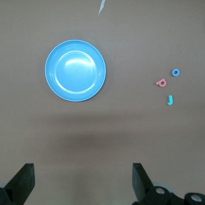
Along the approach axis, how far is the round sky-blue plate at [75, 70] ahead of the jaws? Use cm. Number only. 41
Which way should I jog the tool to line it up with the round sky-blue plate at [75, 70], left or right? left
